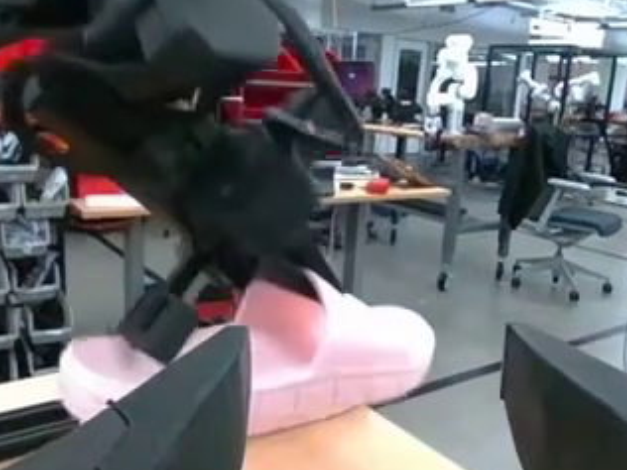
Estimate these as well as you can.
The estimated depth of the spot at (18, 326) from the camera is 2346 millimeters.
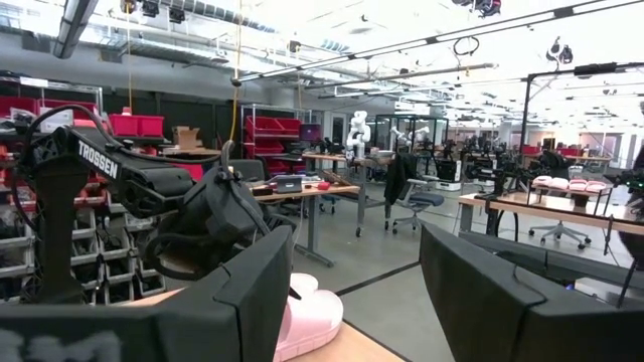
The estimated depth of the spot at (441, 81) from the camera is 5579 millimeters.
